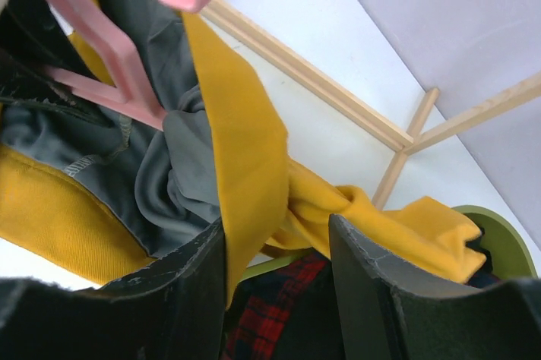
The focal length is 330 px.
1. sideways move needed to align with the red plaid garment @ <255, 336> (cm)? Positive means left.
2.3
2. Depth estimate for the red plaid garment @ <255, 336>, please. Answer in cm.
28.4
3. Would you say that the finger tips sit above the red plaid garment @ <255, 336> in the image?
yes
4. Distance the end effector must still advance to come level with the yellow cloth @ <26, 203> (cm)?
1.2
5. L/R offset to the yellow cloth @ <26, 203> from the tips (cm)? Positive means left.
12.5
